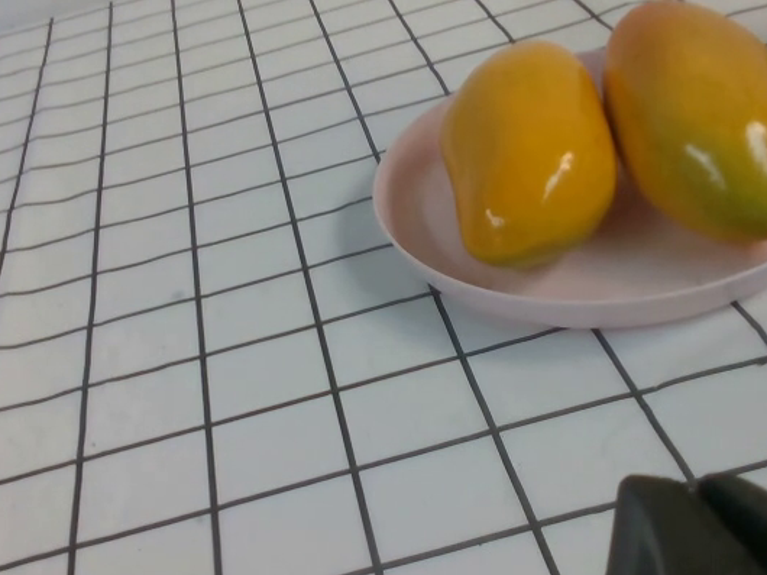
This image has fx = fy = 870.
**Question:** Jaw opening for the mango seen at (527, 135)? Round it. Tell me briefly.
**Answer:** Measured across, the mango seen at (527, 135) comes to 0.06 metres.

